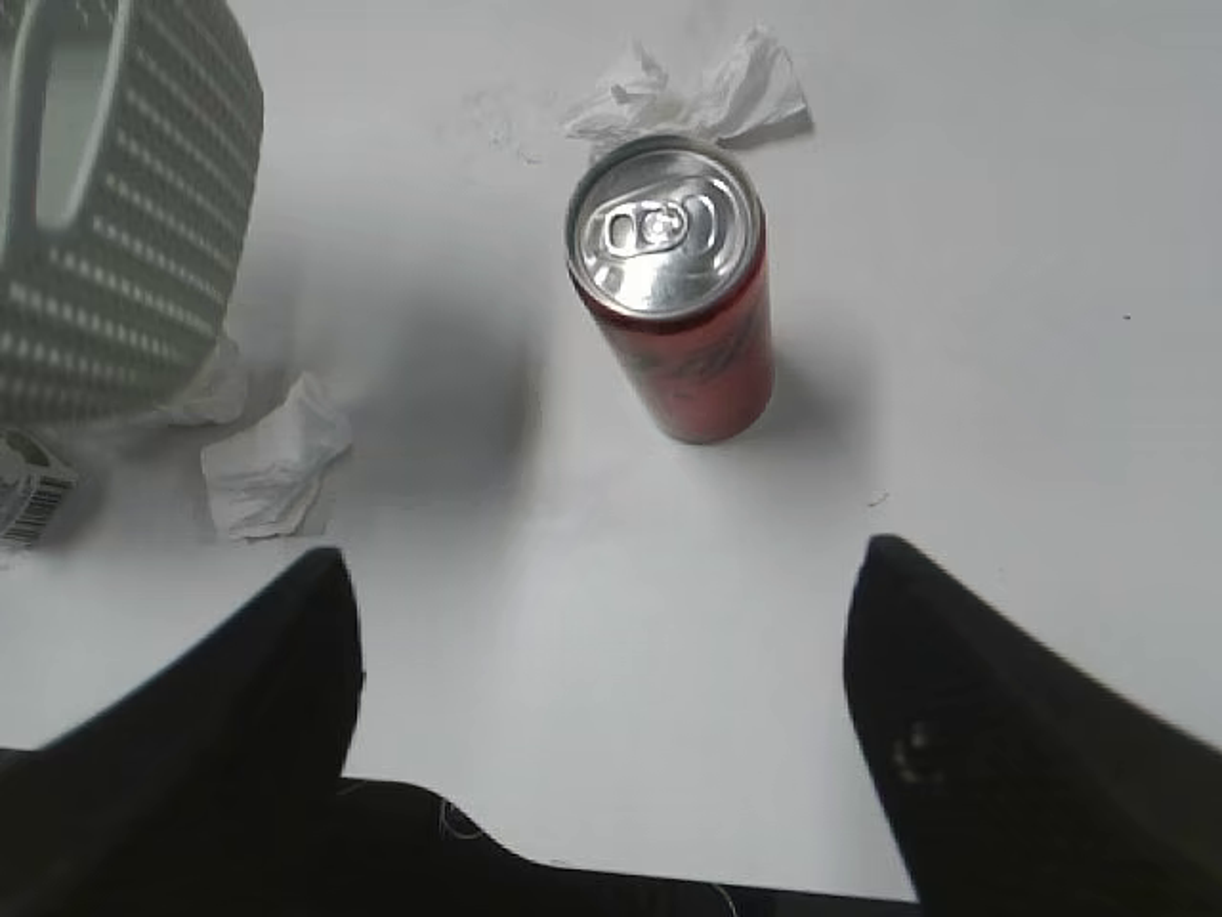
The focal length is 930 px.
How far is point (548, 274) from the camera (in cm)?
41.4
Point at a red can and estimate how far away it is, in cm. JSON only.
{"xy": [663, 228], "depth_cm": 25.0}
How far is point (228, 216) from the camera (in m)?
0.300
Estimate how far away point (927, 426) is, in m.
0.366
